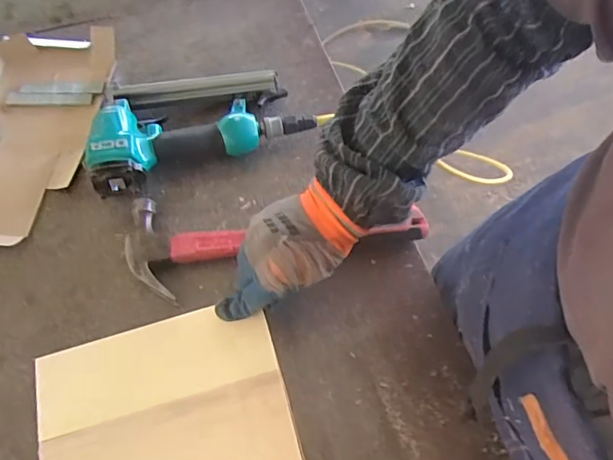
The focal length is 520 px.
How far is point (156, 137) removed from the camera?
609mm

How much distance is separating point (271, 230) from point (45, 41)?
47.4cm

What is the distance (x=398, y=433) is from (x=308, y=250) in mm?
198

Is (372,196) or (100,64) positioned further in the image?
(100,64)

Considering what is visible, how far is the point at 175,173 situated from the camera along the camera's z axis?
0.63m

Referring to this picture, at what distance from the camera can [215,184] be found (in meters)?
0.61

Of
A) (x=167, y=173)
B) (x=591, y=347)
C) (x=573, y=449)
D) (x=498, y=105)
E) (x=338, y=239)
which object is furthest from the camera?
(x=167, y=173)

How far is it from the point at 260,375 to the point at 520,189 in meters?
1.26

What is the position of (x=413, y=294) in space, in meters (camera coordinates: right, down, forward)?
(0.117, 0.070, 0.570)

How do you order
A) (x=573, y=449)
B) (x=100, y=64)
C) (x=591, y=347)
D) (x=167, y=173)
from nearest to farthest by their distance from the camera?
(x=591, y=347) → (x=573, y=449) → (x=167, y=173) → (x=100, y=64)

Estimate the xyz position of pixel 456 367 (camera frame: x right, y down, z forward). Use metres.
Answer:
(0.154, 0.141, 0.535)

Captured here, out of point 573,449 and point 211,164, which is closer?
point 573,449

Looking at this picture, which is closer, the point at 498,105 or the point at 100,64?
the point at 498,105

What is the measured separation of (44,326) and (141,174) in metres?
0.19

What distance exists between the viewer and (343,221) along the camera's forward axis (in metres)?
0.48

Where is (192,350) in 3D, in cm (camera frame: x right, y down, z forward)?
(-11.2, 11.9, 51.3)

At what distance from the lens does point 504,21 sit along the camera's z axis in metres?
0.35

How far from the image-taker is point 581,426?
314 millimetres

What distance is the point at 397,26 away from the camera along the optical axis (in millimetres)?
1750

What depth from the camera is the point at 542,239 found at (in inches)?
15.20

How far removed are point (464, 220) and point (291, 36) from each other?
2.972ft

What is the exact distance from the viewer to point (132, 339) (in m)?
0.52

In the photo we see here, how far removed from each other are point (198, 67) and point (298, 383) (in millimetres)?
446
